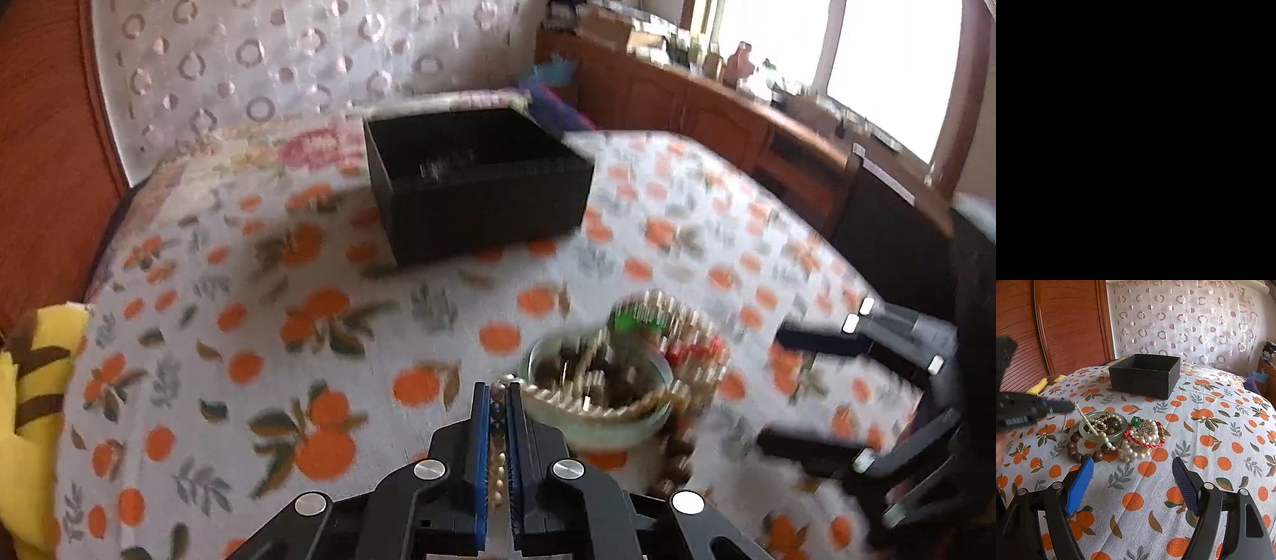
Which is closest to the camera between the orange-print tablecloth seen at (1219, 431) and the yellow cloth seen at (1037, 388)?
(A) the orange-print tablecloth
(B) the yellow cloth
(A)
What distance is there between the open black box seen at (1144, 375) and the orange-print tablecloth seen at (1219, 431)?
(A) 43.8 cm
(B) 16.0 cm
(C) 26.5 cm
(B)
What distance is the open black box seen at (1144, 375) from the camera at?
(A) 44.1 cm
(B) 23.1 cm
(B)
From the camera, how far is the green pendant seen at (1136, 421)?
(A) 8.7 cm
(B) 4.1 cm
(C) 2.0 cm
(D) 18.2 cm
(D)
Tell me whether the spot at pixel (1104, 317) is closer to the camera than the spot at pixel (1126, 466).
(A) Yes
(B) No
(B)
Compute the depth of the spot at pixel (1172, 344) in camera coordinates.
(A) 68.9 cm
(B) 110.7 cm
(C) 178.0 cm
(C)
